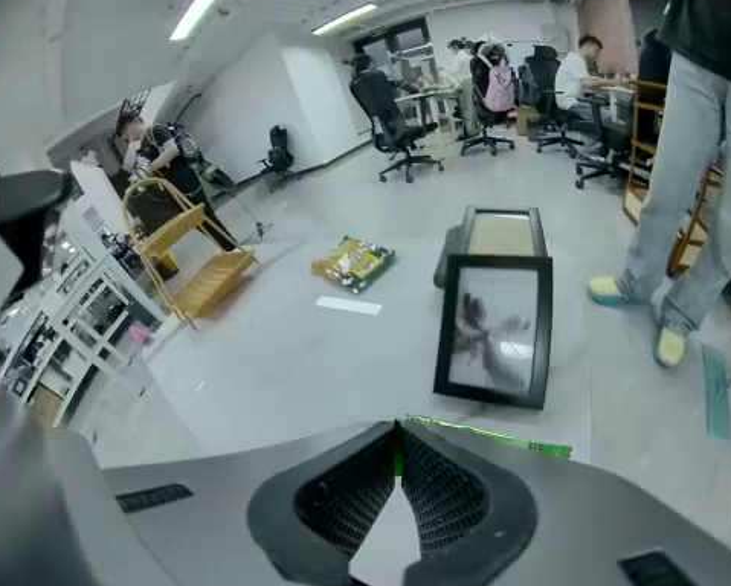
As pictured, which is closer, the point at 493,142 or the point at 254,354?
the point at 254,354

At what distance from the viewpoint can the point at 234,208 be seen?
3754mm

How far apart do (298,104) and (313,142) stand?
0.731 meters

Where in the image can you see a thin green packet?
[556,450]

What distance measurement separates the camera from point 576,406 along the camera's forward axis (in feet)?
0.503

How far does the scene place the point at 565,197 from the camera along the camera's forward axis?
1.143 metres

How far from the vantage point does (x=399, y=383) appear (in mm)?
252

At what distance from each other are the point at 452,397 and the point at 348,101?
5.892 metres

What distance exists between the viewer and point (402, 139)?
1.821m

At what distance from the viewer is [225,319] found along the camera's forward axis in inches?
19.35

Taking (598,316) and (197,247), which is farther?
(197,247)

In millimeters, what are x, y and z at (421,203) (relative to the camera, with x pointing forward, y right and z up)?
(1618, 403, 665)

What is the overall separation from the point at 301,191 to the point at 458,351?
11.538 ft

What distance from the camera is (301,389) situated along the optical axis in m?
0.293

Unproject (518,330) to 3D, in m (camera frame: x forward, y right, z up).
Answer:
(0.188, 0.144, -0.035)

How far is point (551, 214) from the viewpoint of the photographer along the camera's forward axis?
3.501 ft

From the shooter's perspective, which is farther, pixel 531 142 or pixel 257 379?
pixel 531 142

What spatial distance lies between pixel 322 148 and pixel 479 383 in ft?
15.738
